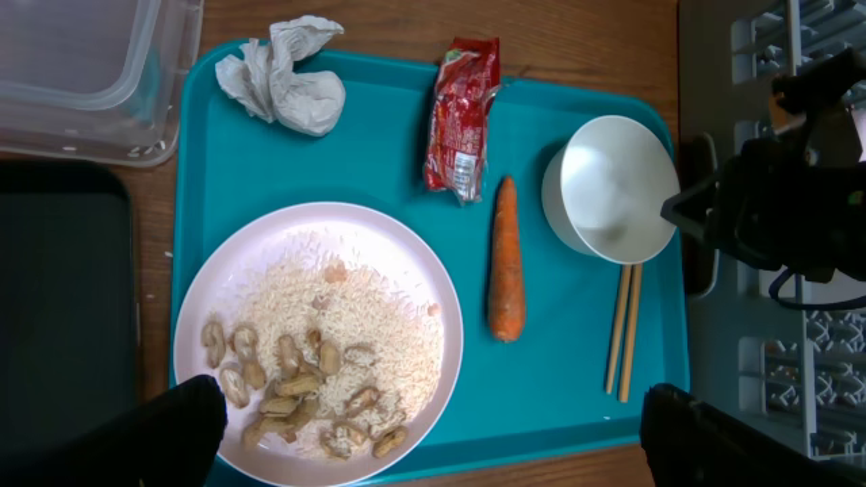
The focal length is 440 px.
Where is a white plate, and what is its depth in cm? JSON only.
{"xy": [359, 232], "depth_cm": 31.0}
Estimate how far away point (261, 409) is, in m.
0.280
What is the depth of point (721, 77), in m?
0.406
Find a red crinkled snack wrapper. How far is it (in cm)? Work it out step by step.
Position in the image: (467, 80)
Endpoints: (449, 188), (475, 41)
Apparent size = √((475 - 449)² + (188 - 41)²) = 149 px
Actual size ≈ 11.6 cm
Distance from the camera = focal length × actual size / apparent size = 440 × 11.6 / 149 = 34.3 cm
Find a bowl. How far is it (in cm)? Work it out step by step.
Position in the image: (609, 184)
Endpoints: (603, 257), (618, 117)
Apparent size = √((618 - 603)² + (257 - 117)²) = 141 px
Actual size ≈ 11.3 cm
Distance from the camera = focal length × actual size / apparent size = 440 × 11.3 / 141 = 35.3 cm
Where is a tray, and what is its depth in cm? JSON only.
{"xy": [531, 411], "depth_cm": 35.5}
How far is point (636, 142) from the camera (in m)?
0.362
